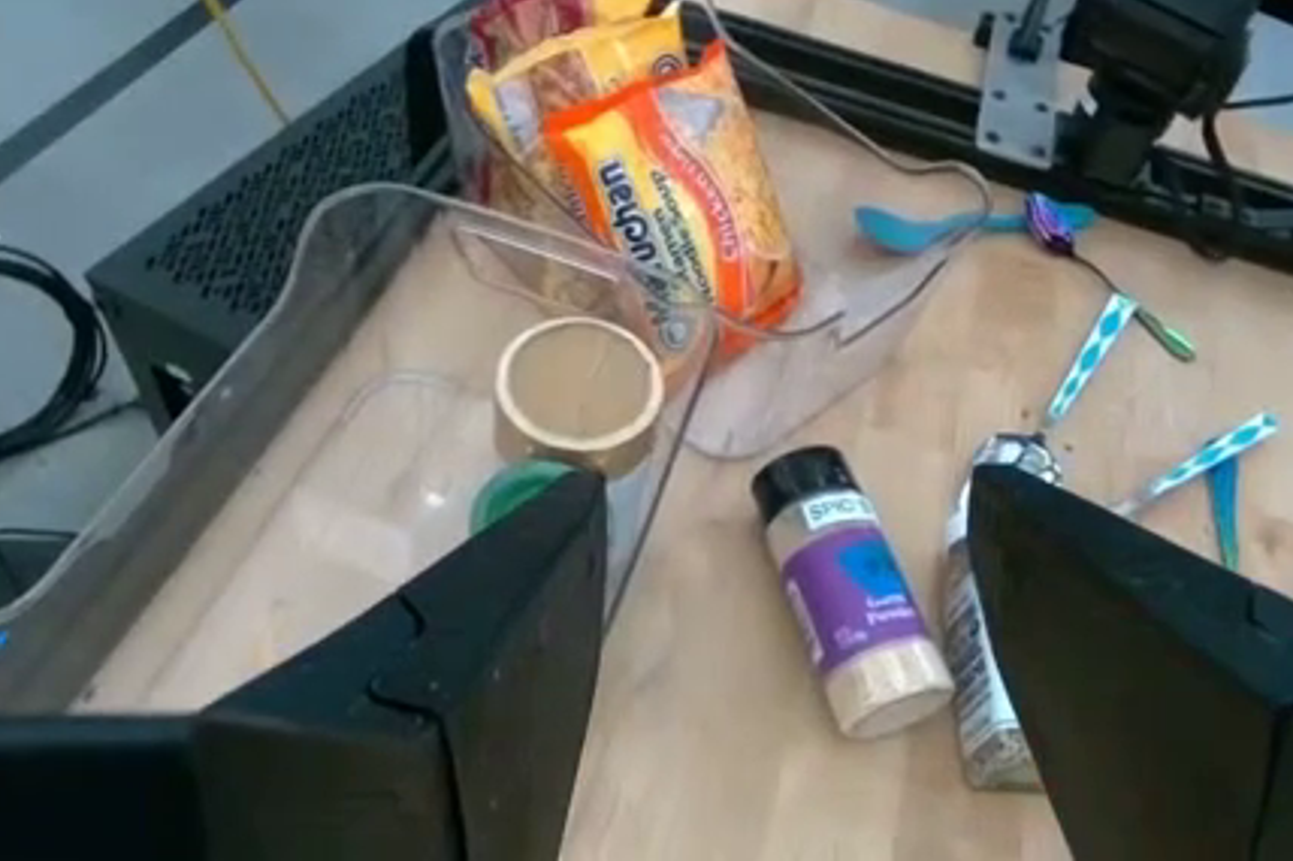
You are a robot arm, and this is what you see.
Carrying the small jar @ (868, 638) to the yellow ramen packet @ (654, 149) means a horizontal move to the left in the frame.
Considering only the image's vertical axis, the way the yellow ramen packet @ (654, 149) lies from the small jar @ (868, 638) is up.
